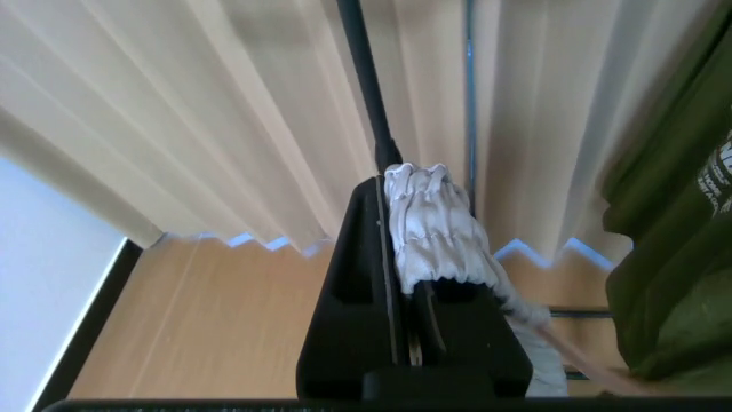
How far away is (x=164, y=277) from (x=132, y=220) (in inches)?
10.22

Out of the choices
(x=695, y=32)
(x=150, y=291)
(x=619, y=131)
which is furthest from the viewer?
(x=150, y=291)

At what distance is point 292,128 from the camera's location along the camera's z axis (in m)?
0.797

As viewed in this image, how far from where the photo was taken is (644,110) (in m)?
0.583

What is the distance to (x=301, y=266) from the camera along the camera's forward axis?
134.0 cm

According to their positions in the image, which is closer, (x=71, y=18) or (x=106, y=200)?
(x=71, y=18)

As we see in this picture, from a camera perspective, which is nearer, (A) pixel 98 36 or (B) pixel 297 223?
(A) pixel 98 36

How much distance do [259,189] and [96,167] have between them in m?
0.569

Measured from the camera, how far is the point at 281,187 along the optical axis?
3.449 ft

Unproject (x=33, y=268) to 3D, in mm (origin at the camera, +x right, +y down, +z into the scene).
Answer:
(-1121, 213, 1247)

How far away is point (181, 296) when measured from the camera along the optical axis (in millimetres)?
1408

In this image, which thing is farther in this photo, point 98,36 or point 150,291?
point 150,291

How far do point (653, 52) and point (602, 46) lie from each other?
76 millimetres

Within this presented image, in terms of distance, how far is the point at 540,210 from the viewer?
33.20 inches

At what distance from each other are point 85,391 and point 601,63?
5.876 feet

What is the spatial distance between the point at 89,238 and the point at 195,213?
473 mm

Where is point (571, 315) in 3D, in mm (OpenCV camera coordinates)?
(587, 306, 1021)

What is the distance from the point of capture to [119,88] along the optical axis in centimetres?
75.2

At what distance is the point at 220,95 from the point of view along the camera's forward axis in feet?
2.438

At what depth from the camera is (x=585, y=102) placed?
56.1cm

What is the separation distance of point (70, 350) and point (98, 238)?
42.6 cm

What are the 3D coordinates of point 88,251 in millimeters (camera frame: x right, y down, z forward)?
(-1049, 174, 1403)

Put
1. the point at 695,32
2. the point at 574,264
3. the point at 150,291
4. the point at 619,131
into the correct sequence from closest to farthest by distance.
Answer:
1. the point at 695,32
2. the point at 619,131
3. the point at 574,264
4. the point at 150,291
